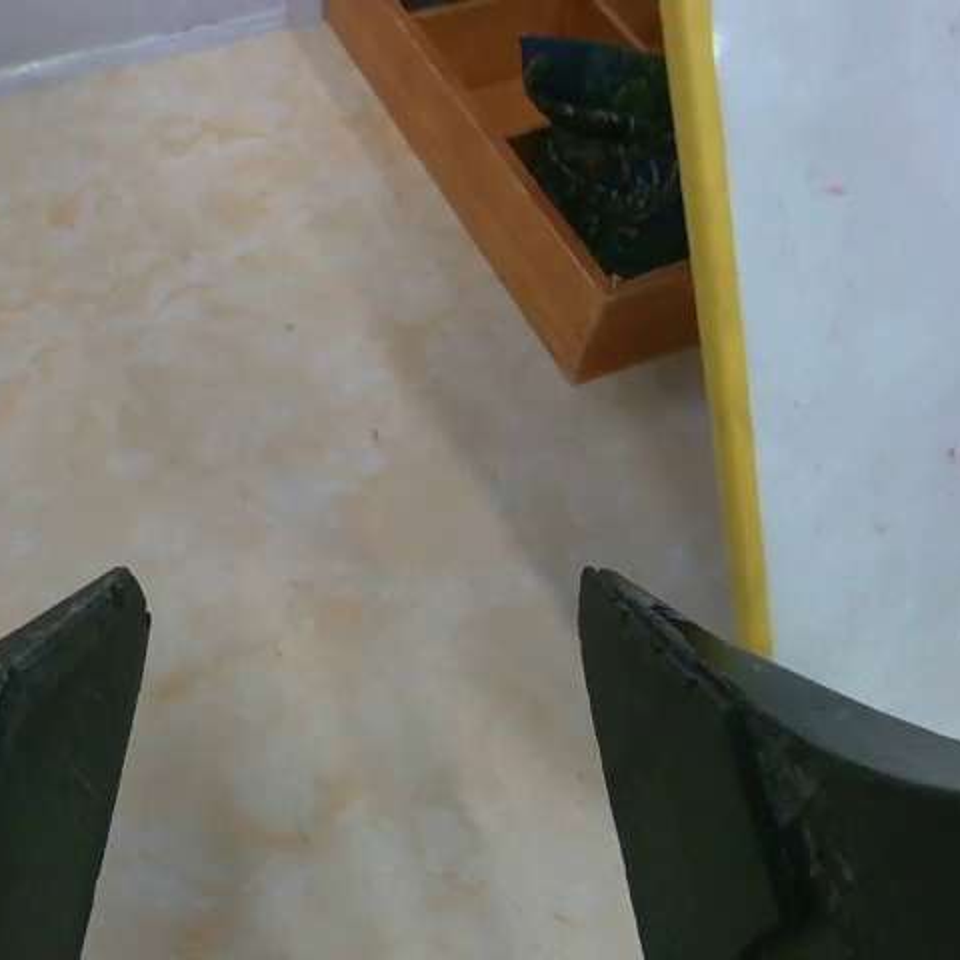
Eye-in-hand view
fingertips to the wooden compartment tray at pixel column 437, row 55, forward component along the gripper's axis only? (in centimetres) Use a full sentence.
Depth-wise, along the approach, the wooden compartment tray at pixel column 437, row 55 lies in front of the fingers by 29.1 centimetres.

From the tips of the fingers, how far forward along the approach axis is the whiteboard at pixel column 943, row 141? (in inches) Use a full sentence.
The approach-axis offset between the TCP and the whiteboard at pixel column 943, row 141 is 2.9 inches.

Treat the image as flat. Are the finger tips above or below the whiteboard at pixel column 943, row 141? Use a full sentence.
In the image, the finger tips are below the whiteboard at pixel column 943, row 141.

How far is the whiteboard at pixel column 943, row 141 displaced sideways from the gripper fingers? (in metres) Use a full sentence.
The off-center distance of the whiteboard at pixel column 943, row 141 from the gripper centerline is 0.111 metres to the right.

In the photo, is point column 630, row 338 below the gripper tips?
No.

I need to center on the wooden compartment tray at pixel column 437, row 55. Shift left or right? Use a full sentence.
To reach the wooden compartment tray at pixel column 437, row 55, the hand has to go right.

